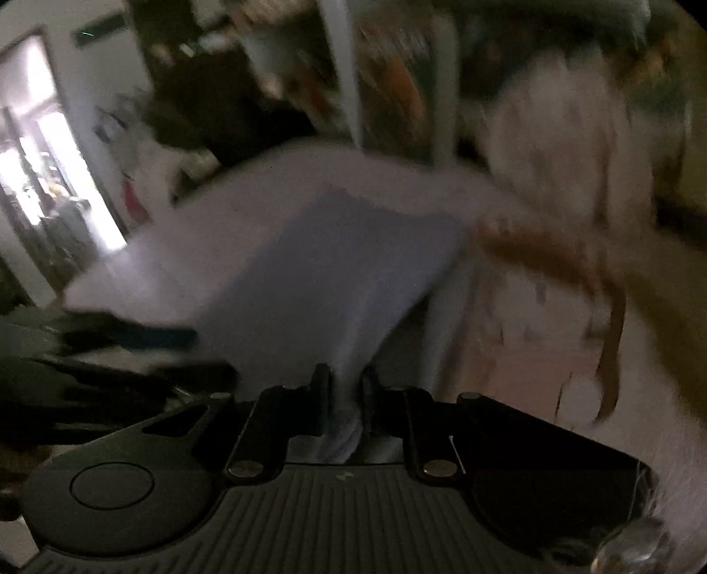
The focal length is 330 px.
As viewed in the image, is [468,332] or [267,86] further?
[267,86]

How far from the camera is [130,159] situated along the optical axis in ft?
6.55

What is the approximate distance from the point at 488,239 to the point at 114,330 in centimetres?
32.9

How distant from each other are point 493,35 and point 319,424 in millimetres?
542

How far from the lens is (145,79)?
1.77m

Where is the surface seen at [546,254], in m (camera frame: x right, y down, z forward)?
(0.196, -0.038, 0.272)

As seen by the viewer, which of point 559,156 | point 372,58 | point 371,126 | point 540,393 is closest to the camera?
point 540,393

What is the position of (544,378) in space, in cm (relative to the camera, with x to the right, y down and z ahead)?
(13.6, 5.6, 18.7)

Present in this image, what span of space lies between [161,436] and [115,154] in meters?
2.72

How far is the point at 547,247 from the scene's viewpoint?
279 mm

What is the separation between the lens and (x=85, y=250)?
2047 mm

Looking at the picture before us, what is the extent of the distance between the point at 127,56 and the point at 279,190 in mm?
2470

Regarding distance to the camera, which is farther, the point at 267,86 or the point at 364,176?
the point at 267,86

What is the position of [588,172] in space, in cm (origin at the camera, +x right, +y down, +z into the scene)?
(25.2, -12.5, 25.1)

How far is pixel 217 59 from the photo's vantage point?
0.57m

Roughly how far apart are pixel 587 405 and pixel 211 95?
81.2 cm

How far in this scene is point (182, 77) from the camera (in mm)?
551

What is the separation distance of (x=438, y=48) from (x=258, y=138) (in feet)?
1.43

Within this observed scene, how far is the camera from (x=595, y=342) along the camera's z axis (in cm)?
19.3

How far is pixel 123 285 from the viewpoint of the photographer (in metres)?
0.40

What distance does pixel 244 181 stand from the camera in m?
0.57

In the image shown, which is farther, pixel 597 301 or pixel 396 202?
pixel 396 202

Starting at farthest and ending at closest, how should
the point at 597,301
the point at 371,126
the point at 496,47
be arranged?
the point at 371,126, the point at 496,47, the point at 597,301
